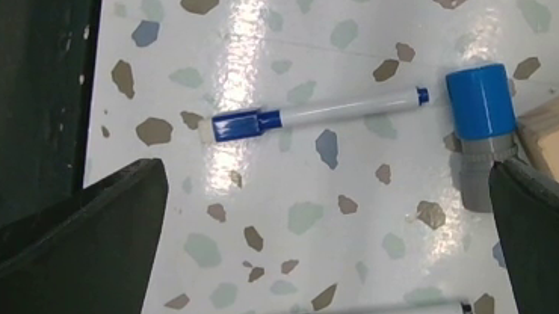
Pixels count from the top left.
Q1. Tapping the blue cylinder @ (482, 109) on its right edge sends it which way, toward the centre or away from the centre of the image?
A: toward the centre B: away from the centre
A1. A: toward the centre

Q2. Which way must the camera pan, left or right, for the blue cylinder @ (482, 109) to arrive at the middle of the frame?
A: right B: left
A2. A: right

